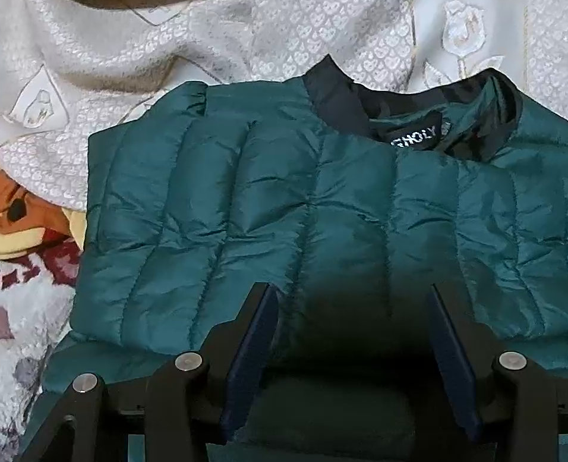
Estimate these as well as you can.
z offset the point at (99, 281) from the point at (447, 326): 12cm
the point at (186, 386) depth (from camera): 8cm
depth of the point at (148, 0): 32cm
